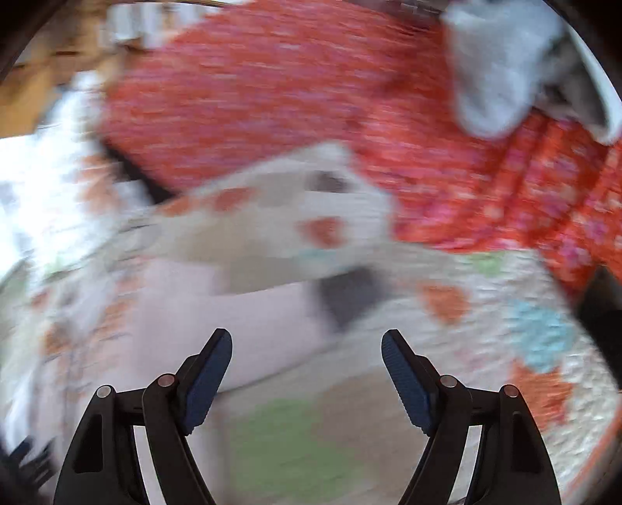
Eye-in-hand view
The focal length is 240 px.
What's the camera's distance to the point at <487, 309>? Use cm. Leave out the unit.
19.1
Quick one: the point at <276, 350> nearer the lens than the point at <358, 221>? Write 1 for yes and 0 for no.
1
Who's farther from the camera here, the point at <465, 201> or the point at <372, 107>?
point at <372, 107>
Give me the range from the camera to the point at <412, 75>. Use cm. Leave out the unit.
31.8
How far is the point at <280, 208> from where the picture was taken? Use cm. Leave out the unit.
33.4
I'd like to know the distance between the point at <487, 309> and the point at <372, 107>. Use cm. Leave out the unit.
40.9
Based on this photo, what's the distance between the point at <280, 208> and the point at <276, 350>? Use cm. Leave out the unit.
20.6
